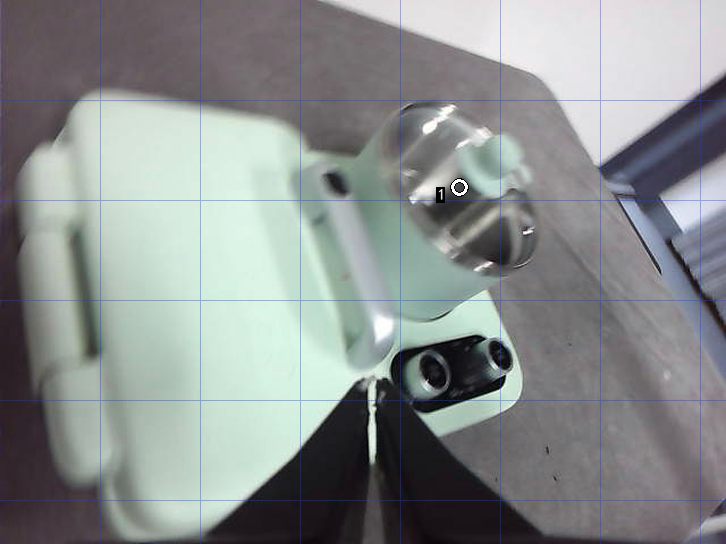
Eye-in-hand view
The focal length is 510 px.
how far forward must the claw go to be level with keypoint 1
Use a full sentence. Along the gripper's pointing direction, keypoint 1 lies ahead of the fingertips by 27.7 cm.
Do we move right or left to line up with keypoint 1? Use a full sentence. To bring the tool in line with keypoint 1, nudge it right.
